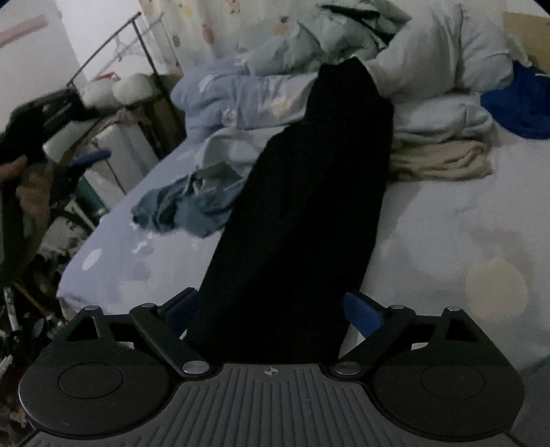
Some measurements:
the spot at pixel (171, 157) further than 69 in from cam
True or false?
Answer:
False
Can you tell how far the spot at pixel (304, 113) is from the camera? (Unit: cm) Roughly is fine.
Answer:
81
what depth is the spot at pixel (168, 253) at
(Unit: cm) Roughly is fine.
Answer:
52
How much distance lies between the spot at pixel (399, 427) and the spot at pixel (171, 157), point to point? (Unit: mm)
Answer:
1250
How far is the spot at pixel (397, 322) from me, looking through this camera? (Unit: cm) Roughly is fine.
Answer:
8
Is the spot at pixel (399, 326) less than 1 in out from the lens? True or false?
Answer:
False
